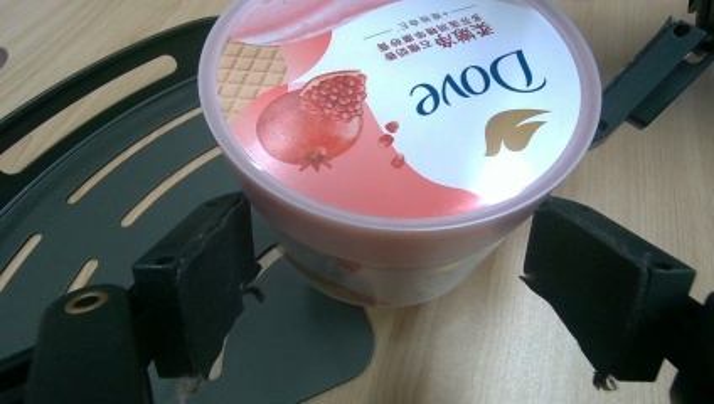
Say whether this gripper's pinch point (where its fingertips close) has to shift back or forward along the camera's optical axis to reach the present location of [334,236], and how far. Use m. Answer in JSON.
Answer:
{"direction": "back", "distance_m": 0.044}

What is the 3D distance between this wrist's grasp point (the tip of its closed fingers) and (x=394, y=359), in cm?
7.6

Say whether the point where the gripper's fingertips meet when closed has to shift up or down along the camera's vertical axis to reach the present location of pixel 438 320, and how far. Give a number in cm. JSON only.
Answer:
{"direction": "down", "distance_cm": 4.6}

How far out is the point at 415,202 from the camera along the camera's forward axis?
0.214 feet

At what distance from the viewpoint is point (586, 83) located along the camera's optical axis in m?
0.08

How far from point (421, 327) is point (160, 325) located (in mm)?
123

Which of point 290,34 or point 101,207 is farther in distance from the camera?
point 101,207

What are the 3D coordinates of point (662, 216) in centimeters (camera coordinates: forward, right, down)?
(18.7, 15.7, 0.7)

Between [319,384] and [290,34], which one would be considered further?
[319,384]

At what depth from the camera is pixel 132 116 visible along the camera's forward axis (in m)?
0.24

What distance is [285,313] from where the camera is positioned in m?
0.17

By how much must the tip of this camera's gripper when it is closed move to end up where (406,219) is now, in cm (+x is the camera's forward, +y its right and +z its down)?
(-5.0, -0.1, -0.4)

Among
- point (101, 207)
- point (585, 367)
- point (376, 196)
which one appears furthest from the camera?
point (101, 207)

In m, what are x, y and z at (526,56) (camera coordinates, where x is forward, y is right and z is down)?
(0.081, 0.038, -0.032)

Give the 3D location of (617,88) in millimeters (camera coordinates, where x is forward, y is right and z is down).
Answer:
(98, 70, -31)

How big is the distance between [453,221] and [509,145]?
20mm

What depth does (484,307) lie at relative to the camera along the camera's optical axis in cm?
16.8

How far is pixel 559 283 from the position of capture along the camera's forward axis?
76mm

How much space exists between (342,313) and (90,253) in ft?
0.45

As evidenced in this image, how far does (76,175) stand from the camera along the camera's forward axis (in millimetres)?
217

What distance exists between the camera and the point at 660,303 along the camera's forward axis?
0.199 feet

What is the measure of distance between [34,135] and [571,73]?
0.981 feet

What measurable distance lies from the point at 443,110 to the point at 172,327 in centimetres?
6.6

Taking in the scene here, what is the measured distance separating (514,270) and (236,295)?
13.9 centimetres

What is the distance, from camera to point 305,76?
78mm

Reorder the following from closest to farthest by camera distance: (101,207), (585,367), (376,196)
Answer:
(376,196)
(585,367)
(101,207)

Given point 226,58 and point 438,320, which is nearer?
point 226,58
